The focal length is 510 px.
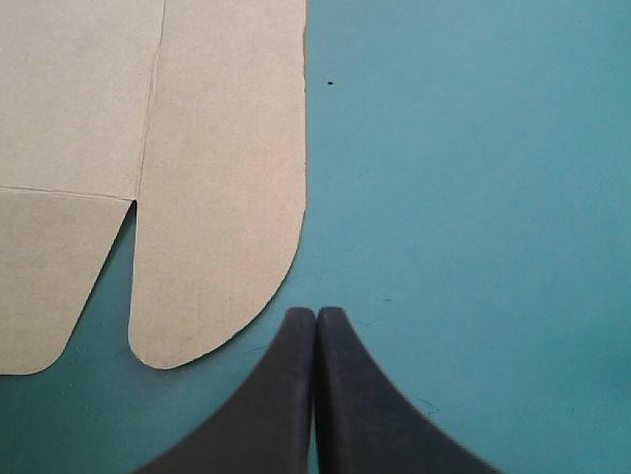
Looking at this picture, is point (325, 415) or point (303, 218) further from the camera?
point (303, 218)

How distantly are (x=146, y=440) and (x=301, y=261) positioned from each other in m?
0.121

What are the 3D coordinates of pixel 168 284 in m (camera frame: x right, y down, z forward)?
(-0.081, 0.026, 0.284)

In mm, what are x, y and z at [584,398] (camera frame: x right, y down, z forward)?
(144, 86, 283)

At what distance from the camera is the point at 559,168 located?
1.085 ft

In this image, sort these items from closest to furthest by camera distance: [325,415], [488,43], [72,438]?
1. [325,415]
2. [72,438]
3. [488,43]

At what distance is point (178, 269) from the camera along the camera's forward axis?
287 mm

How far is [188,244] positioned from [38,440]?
0.120 m

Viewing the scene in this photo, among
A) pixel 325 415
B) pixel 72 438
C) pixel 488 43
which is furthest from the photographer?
pixel 488 43

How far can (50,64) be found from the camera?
0.316 metres

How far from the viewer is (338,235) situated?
0.997ft

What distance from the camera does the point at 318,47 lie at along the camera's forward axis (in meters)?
0.345

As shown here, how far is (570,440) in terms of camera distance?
27.5 cm

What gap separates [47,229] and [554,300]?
291 mm

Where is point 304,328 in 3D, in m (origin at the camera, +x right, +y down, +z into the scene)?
(-0.002, 0.019, 0.106)

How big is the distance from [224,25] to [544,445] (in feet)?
1.033

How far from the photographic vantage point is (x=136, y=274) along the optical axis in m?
0.284

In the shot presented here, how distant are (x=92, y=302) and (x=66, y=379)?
4.0 centimetres

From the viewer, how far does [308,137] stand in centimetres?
32.3

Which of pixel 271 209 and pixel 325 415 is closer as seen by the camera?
pixel 325 415

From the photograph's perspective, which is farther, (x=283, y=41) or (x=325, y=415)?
(x=283, y=41)

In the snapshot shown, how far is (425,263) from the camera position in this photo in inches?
11.92

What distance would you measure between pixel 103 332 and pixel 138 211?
69mm
